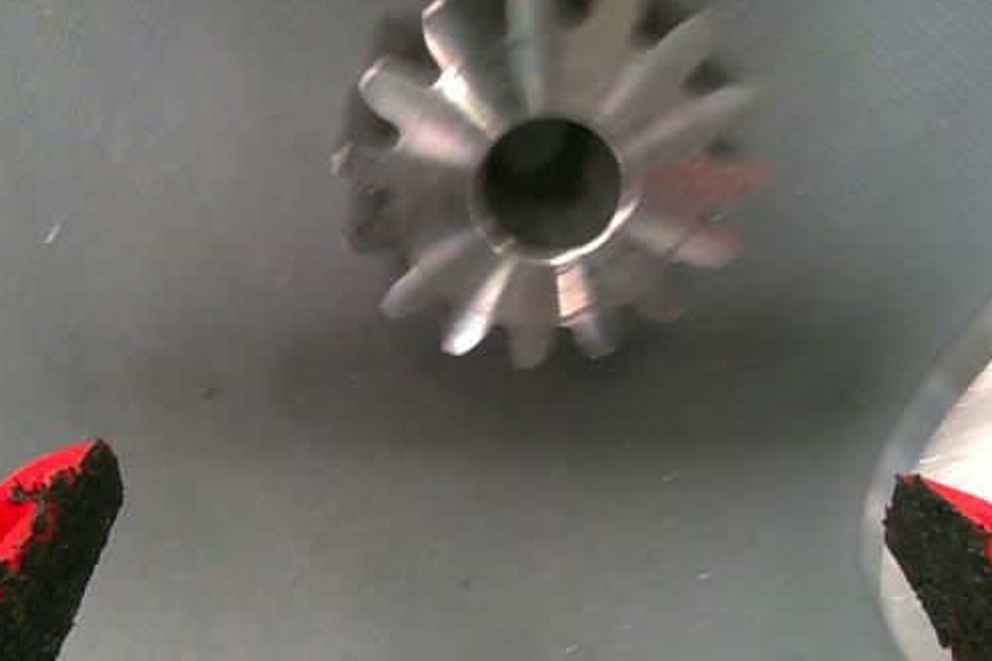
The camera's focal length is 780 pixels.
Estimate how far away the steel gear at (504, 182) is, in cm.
7.5
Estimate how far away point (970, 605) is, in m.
0.081
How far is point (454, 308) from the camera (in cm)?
8.3
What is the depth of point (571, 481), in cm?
12.6
